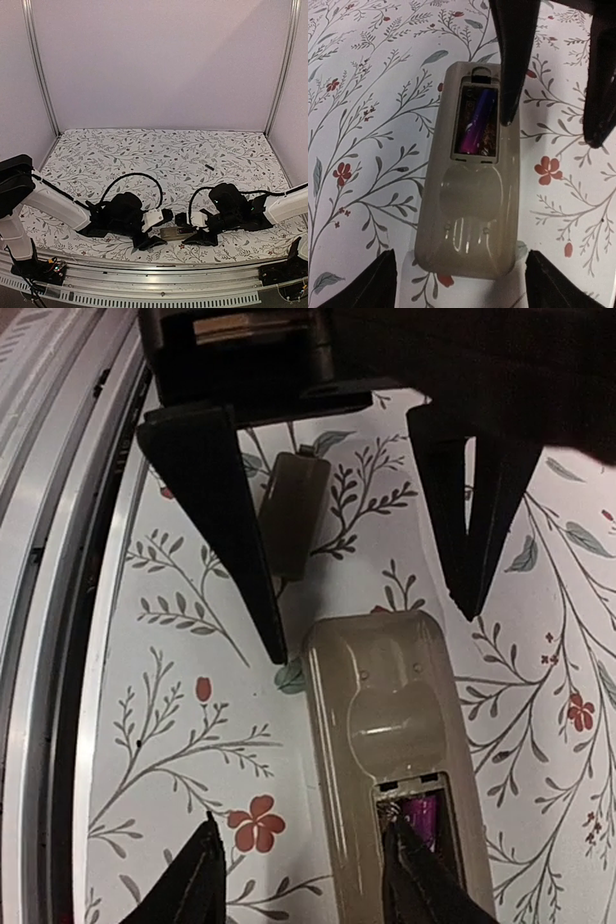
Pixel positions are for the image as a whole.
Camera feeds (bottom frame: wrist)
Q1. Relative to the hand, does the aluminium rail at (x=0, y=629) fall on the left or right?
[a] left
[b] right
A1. [a] left

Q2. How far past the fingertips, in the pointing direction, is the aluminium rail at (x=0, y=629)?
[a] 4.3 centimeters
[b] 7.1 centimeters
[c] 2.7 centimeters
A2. [b] 7.1 centimeters

